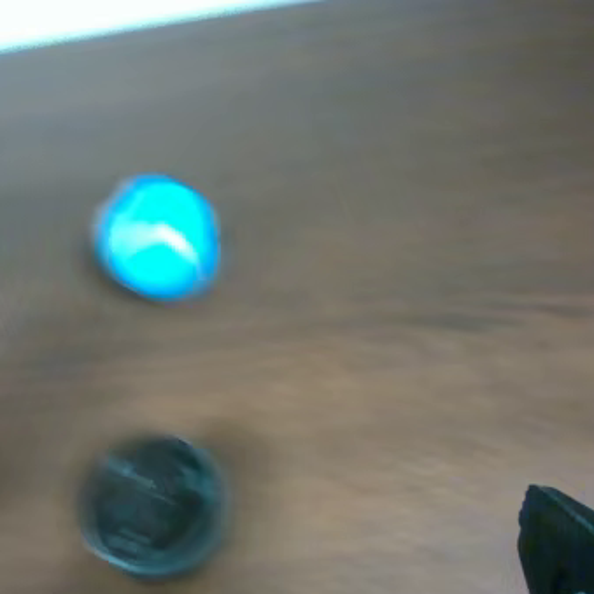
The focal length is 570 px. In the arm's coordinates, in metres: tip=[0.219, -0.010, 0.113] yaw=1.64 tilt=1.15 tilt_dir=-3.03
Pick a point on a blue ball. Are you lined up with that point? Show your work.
Blue ball: pixel (156, 225)
Spot straight below the gripper: below the picture
Error right in the picture ≈ -0.037 m
Error up in the picture ≈ 0.172 m
Picture right, in the arm's axes = (cos(yaw), sin(yaw)) = (cos(1.64), sin(1.64)) = (-0.069, 0.998)
Picture up, in the arm's axes = (-sin(yaw), cos(yaw)) = (-0.998, -0.069)
Move = error right × picture right + error up × picture up = -0.037 × (-0.069, 0.998) + 0.172 × (-0.998, -0.069) = (-0.169, -0.049) m
Target = tip + move = (0.219, -0.010) + (-0.169, -0.049) = (0.050, -0.059) m
Length of the move = √((-0.169)² + (-0.049)²) = 0.176 m
Lined up (within 0.02 m)? 0.176 ≥ 0.02, so no
